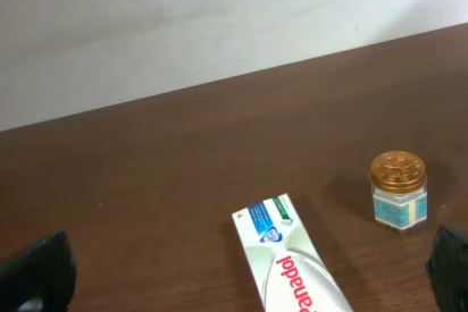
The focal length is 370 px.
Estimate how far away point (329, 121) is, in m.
0.450
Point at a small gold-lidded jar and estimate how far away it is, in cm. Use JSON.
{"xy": [397, 167], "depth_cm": 27.7}
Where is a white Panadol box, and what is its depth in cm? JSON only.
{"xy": [301, 294], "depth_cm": 23.4}
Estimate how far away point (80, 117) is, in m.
0.654
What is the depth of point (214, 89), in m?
0.619
